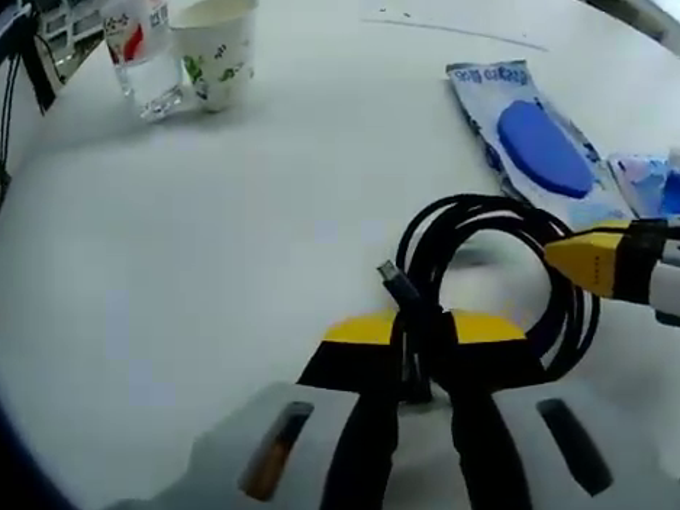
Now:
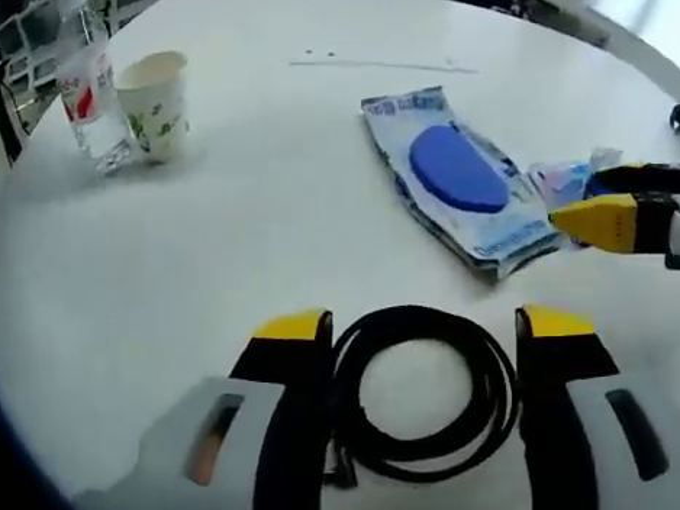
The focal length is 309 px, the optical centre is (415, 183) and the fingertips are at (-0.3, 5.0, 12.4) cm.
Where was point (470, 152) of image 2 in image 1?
[555, 132]
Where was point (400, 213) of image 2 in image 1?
[490, 186]
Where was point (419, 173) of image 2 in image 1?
[508, 146]
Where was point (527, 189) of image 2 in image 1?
[608, 177]
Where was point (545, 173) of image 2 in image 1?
[625, 163]
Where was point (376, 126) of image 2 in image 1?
[463, 93]
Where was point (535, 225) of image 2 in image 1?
[616, 215]
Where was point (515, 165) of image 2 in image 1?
[596, 152]
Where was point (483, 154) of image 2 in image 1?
[567, 135]
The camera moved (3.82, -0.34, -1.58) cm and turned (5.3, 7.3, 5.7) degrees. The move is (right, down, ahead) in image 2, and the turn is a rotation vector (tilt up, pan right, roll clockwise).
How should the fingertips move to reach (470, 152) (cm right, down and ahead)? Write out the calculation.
Match in image 1: (555, 132)
Lens distortion: too large to triangulate
Estimated depth ≈ 29.9 cm
Right of the camera = (x - centre x) · depth / focal length = (470 - 415) · 29.9 / 309 = 5.3 cm
Down from the camera = (y - centre y) · depth / focal length = (152 - 183) · 29.9 / 309 = -3.0 cm
From the fingertips = (right, down, depth) - fingertips = (5.3, -3.0, 29.9) - (-0.3, 5.0, 12.4) = (5.6, -8.0, 17.5) cm
Between the fingers? no
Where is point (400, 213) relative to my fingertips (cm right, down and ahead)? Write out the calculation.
Match in image 1: (490, 186)
Lens distortion: small
With the camera's turn undone = (490, 186) rotated by (-5.3, -7.3, -5.7) degrees = (451, 209)
Parallax in x = 451 - 400 = 51 px
Pixels from centre = 451 - 415 = 36 px
Depth = (focal length · move right - pixels from centre · move ahead) / parallax = (309 · 3.82 - 36 · (-1.58)) / 51 = (1180.38 - (-56.88)) / 51 = 1237.26 / 51 = 24.3 cm
Right of the camera = (x - centre x) · depth / focal length = (400 - 415) · 24.3 / 309 = -1.2 cm
Down from the camera = (y - centre y) · depth / focal length = (213 - 183) · 24.3 / 309 = 2.4 cm
From the fingertips = (right, down, depth) - fingertips = (-1.2, 2.4, 24.3) - (-0.3, 5.0, 12.4) = (-0.9, -2.6, 11.9) cm
Between the fingers? no
